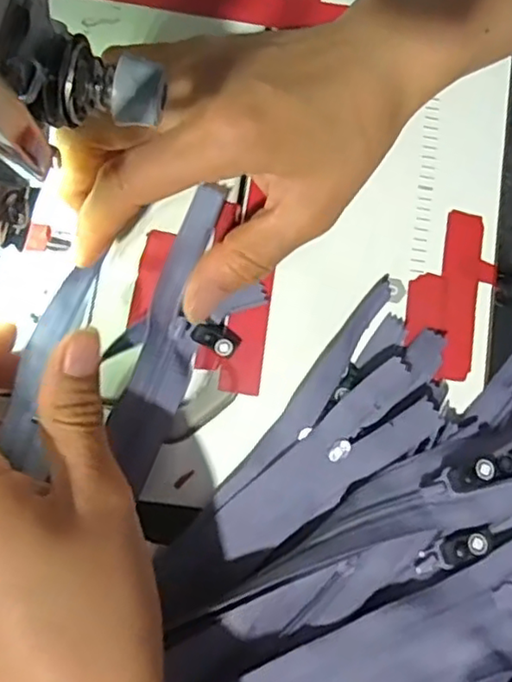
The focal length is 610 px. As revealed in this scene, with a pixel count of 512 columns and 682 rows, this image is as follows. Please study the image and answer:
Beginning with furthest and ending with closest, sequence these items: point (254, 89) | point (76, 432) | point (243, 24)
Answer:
1. point (243, 24)
2. point (76, 432)
3. point (254, 89)

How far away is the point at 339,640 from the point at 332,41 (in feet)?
0.741

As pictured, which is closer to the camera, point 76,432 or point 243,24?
point 76,432

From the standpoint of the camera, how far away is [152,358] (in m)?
0.266

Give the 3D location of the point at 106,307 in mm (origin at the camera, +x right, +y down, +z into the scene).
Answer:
(-64, -17, 276)

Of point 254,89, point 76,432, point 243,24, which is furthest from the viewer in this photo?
point 243,24

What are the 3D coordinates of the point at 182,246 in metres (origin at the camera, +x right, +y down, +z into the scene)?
(-0.032, -0.043, 0.269)

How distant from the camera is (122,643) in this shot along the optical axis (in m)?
0.210

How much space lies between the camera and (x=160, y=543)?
284 millimetres

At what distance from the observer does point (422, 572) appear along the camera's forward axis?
0.261m

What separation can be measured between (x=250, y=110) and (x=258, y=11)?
0.098 m

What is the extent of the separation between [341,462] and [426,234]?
0.344 ft

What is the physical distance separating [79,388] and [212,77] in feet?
0.395

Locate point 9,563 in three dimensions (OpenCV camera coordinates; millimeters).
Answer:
(-70, 60, 205)

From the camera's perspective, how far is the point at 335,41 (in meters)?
0.218

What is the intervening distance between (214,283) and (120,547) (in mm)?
91

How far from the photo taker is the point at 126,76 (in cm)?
14.4

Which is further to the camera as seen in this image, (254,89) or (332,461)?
(332,461)

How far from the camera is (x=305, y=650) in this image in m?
0.260

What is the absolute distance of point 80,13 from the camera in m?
0.265

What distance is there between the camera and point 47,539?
20.9 cm

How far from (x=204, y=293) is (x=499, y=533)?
0.493 feet
